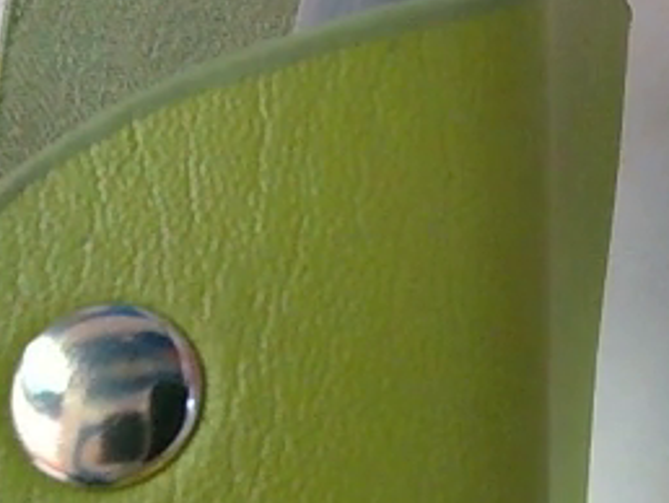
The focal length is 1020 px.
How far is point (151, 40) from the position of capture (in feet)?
0.429

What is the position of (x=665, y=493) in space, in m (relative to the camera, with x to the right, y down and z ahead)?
(0.056, 0.042, 0.168)

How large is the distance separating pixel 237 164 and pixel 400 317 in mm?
13

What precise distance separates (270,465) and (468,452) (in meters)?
0.011

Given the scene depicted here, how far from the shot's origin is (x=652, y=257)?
0.175 metres

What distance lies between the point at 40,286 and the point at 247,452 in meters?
0.015

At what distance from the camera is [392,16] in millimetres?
62

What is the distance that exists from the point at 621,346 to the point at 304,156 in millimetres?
134

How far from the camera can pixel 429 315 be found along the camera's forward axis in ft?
0.197

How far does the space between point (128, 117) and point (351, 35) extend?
0.046ft

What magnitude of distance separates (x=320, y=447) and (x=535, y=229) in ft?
0.060

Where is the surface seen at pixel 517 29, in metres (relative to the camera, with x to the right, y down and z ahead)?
(0.011, -0.014, 0.063)

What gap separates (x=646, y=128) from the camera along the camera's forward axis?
17.9 centimetres

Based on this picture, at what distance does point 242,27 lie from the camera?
0.128 metres

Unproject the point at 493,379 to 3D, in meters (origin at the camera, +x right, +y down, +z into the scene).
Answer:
(0.010, 0.008, 0.060)

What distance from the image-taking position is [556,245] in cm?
6.9

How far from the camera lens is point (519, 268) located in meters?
0.061

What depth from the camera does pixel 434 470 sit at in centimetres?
5.9
